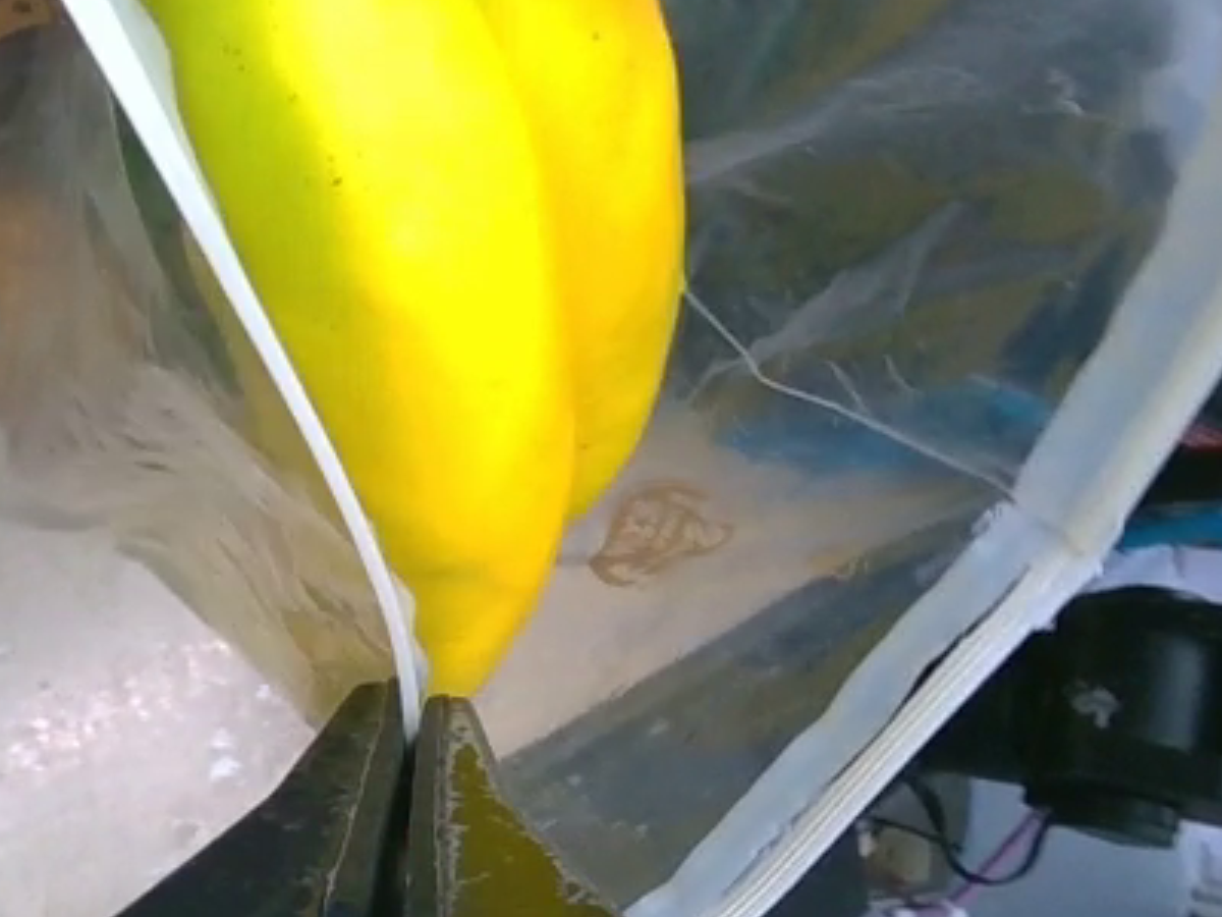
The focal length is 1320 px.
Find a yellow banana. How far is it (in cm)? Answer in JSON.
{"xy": [343, 74], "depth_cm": 10.7}
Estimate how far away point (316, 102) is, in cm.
10.7
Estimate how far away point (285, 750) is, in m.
0.371
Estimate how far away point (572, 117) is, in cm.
12.8
